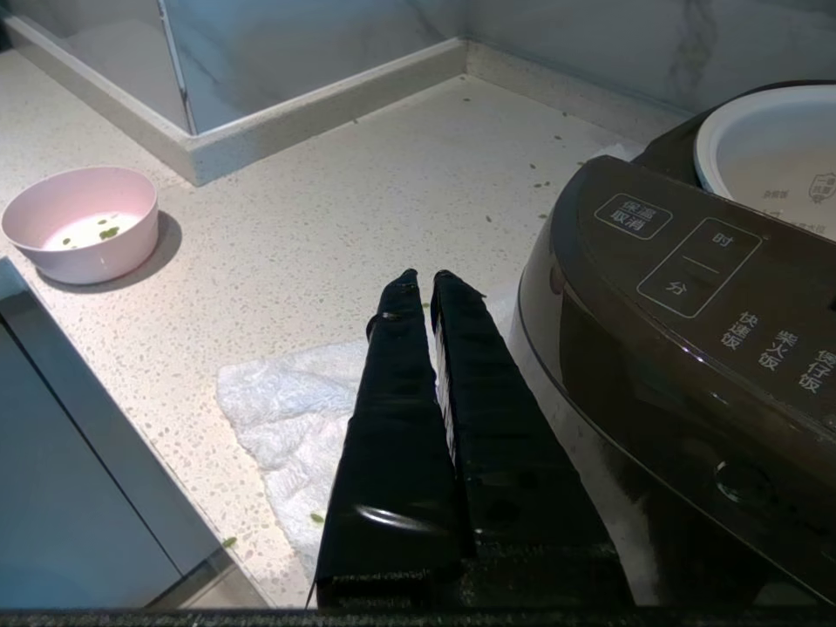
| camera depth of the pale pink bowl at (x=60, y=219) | 48.5 cm |
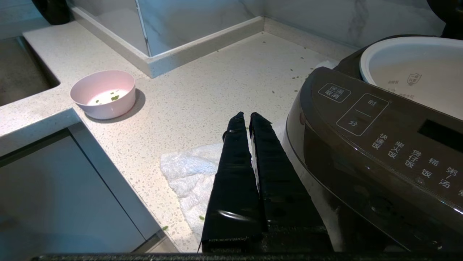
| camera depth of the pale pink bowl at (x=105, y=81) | 48.8 cm |
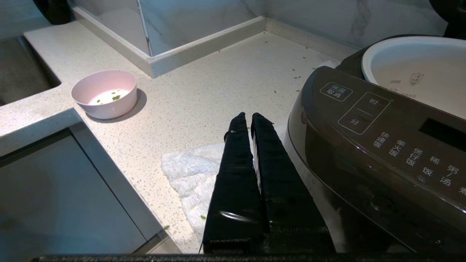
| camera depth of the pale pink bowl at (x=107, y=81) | 49.0 cm |
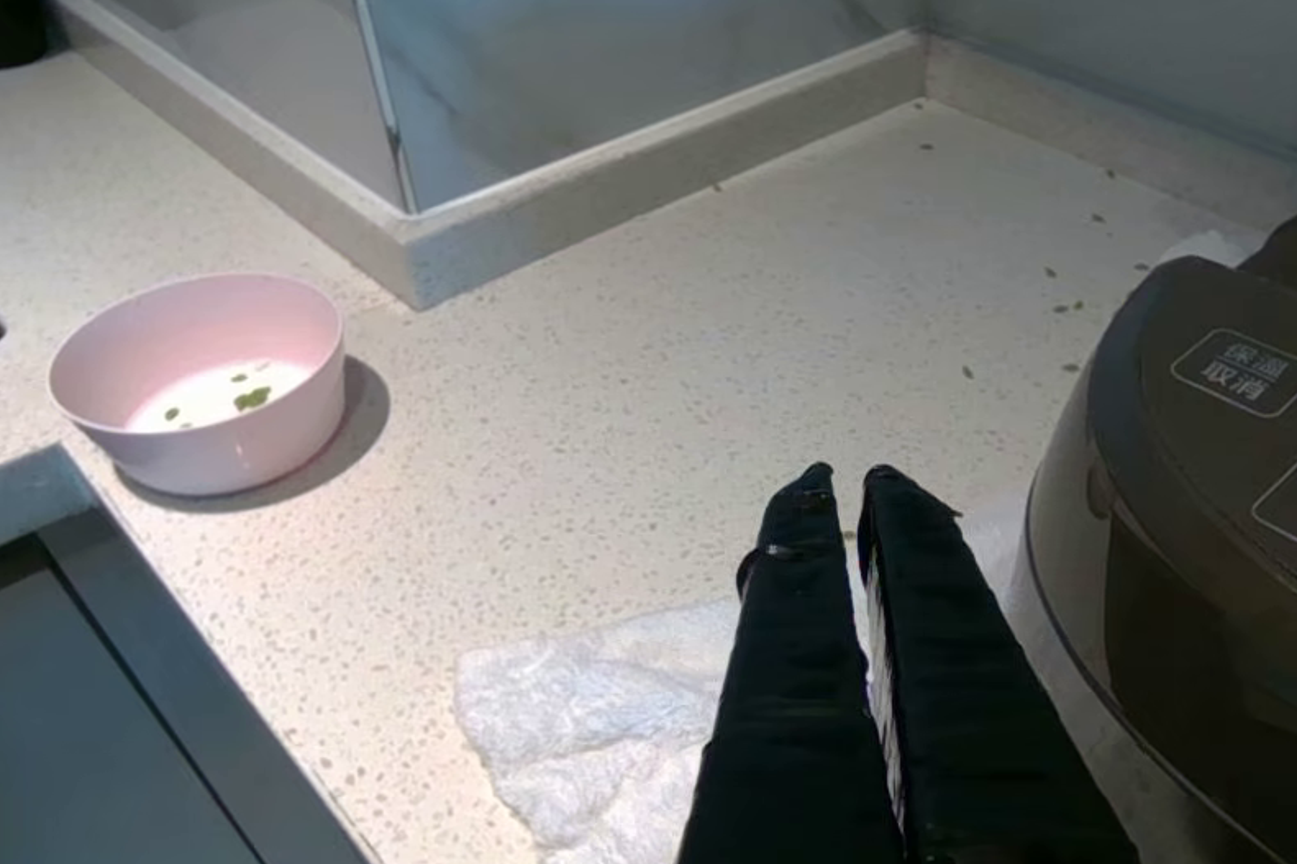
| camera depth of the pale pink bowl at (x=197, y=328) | 48.7 cm |
